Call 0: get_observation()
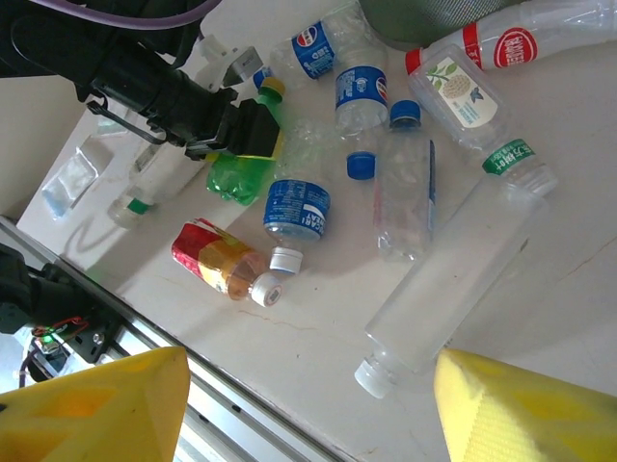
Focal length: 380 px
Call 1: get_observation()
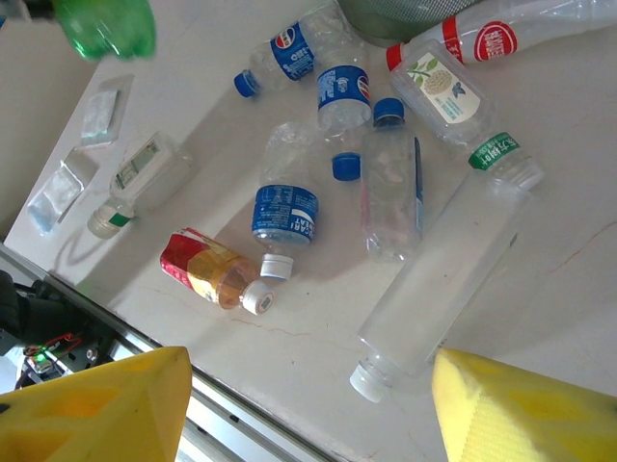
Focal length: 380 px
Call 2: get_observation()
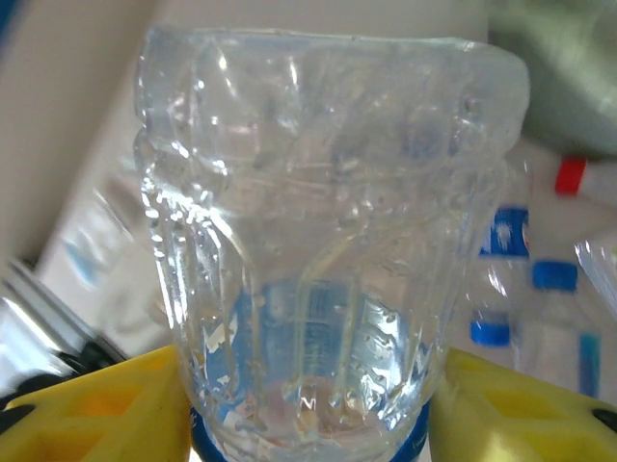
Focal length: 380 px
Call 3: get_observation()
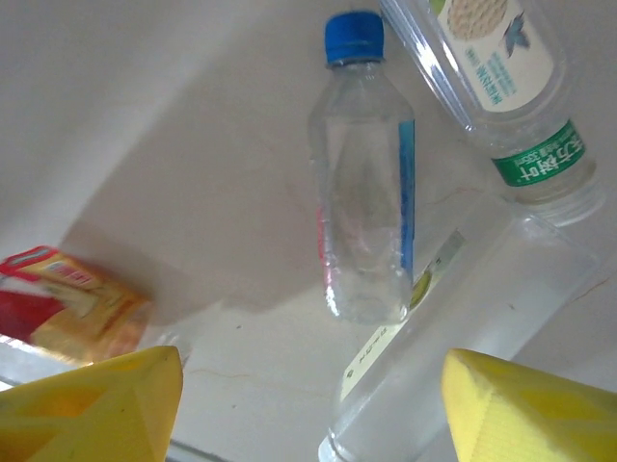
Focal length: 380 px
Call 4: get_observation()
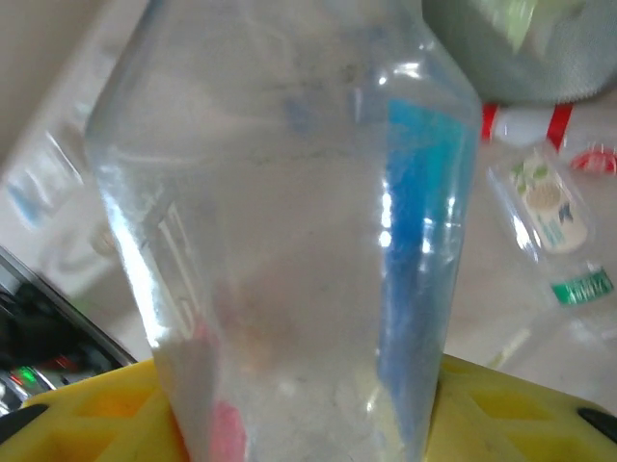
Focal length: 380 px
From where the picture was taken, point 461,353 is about 34 cm away.
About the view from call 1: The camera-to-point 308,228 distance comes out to 38 cm.
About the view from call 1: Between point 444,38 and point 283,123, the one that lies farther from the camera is point 283,123.
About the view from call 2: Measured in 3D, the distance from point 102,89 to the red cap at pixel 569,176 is 64 cm.
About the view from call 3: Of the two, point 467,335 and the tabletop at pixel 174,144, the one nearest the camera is point 467,335.
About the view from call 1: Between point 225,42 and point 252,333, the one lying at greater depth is point 225,42.
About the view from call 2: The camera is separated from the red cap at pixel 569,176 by 31 cm.
